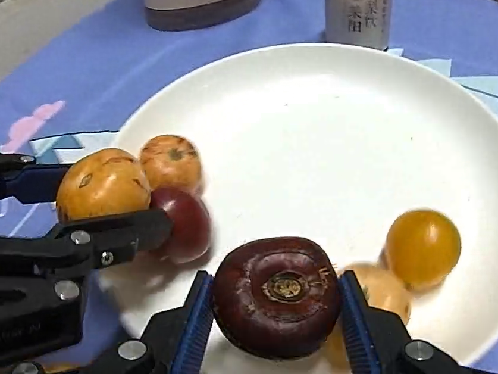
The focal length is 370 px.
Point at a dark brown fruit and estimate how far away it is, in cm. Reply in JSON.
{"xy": [274, 289], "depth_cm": 10.9}
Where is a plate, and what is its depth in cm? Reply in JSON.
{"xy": [317, 141], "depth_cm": 24.7}
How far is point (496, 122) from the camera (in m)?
0.204
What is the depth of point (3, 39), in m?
0.944
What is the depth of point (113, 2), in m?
0.505
